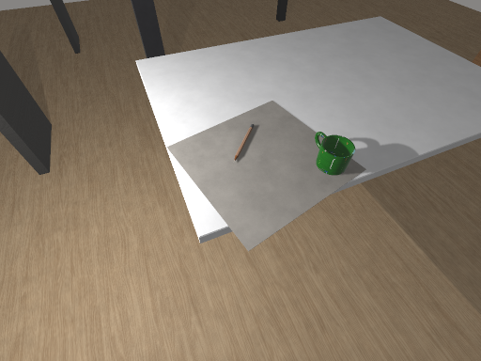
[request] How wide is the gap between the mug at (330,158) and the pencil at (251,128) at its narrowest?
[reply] 6.6 inches
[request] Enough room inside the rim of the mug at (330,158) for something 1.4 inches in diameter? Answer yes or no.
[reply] yes
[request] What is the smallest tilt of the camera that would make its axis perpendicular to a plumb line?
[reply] 51°
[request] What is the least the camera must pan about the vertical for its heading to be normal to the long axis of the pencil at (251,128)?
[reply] 70°
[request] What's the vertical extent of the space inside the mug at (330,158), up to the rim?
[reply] 2.2 inches
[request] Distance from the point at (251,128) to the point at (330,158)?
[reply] 9.1 inches
